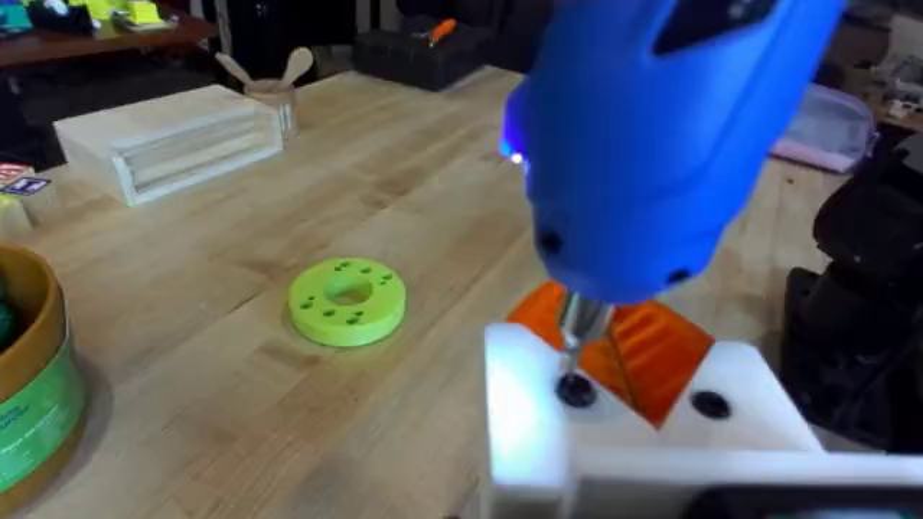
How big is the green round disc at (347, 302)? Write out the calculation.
Real size ≈ 8.6 cm
Endpoints: (289, 302), (404, 302)
Size in pixels = 404 - 289 = 115 px
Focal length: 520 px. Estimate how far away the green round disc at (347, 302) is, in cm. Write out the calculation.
Depth = focal length * real size / size in pixels = 520 * 8.6 / 115 = 38.9 cm
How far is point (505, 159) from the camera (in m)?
0.674
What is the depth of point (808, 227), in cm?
59.9
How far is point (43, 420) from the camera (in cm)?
25.9
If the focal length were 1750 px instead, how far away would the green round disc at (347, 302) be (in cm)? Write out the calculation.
Depth = focal length * real size / size in pixels = 1750 * 8.6 / 115 = 130.9 cm
